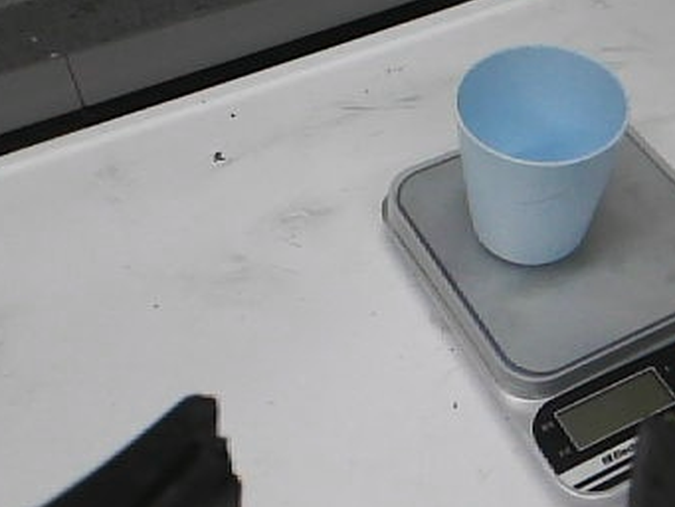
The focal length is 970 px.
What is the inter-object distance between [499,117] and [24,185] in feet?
0.93

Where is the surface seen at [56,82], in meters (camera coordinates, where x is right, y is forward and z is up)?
(-0.158, 0.575, 0.097)

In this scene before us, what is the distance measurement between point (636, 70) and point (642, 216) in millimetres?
164

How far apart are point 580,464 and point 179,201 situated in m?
0.27

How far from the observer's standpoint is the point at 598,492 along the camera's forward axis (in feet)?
1.30

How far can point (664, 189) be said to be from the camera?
1.583ft

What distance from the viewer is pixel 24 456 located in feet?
1.51

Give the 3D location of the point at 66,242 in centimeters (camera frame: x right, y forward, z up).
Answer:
(-14.3, 54.1, 0.6)

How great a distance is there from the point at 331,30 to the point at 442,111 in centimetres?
10.2

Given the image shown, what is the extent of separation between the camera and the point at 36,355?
19.51 inches

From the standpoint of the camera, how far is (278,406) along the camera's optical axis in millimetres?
464

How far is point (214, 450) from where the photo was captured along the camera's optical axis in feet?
0.36

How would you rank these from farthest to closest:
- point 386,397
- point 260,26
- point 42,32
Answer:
1. point 260,26
2. point 42,32
3. point 386,397

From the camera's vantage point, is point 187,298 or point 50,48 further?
point 50,48

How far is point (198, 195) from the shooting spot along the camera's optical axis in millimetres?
556

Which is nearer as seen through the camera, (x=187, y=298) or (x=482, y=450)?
(x=482, y=450)

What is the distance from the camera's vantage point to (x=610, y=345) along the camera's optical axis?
1.397ft

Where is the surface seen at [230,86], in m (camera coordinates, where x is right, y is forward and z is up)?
(-0.065, 0.614, 0.104)

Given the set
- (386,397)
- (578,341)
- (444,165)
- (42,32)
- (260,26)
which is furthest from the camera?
(260,26)

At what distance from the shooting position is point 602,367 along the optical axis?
43.0 centimetres

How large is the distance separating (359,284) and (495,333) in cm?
9.6

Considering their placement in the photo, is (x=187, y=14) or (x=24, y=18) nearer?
(x=24, y=18)

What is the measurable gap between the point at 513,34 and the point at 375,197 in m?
0.17
